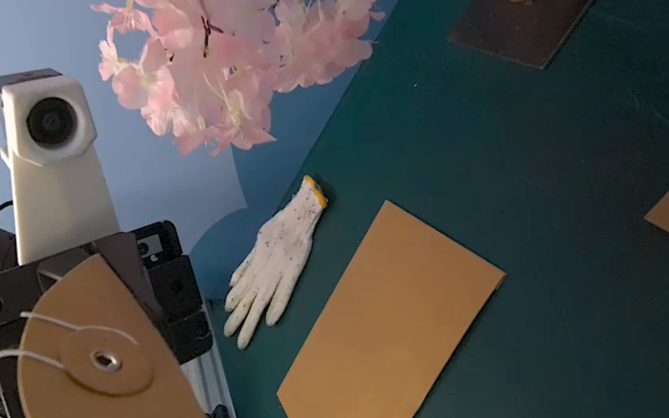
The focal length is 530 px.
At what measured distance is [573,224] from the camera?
408 mm

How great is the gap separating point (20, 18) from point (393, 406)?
1.971 feet

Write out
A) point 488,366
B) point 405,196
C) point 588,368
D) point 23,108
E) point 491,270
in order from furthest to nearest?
1. point 405,196
2. point 491,270
3. point 488,366
4. point 588,368
5. point 23,108

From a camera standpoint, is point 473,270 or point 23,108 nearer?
point 23,108

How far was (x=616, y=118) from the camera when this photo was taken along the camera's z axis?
0.418 metres

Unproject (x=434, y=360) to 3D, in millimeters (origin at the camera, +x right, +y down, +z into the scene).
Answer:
(76, 115, 445)

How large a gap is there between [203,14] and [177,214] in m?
0.551

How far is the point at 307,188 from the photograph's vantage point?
2.305 feet

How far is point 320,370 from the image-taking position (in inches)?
21.49

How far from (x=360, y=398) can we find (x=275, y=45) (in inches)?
12.33

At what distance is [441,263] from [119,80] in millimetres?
310

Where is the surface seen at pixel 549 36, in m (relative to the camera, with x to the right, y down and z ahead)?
(0.175, -0.135, 0.498)

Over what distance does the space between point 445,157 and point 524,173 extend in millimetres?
96

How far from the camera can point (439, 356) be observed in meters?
0.444

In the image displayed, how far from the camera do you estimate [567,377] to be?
1.192 feet

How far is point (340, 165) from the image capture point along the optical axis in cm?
69.0

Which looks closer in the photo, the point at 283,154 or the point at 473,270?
the point at 473,270

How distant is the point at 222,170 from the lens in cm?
78.9

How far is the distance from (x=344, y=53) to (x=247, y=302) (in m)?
0.417

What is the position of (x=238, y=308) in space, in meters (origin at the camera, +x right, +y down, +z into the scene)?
(-0.138, 0.129, 0.719)

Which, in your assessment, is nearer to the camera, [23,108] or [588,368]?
[23,108]

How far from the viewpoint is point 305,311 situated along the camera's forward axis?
2.018ft

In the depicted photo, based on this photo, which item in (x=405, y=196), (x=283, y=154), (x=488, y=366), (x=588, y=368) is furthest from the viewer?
(x=283, y=154)
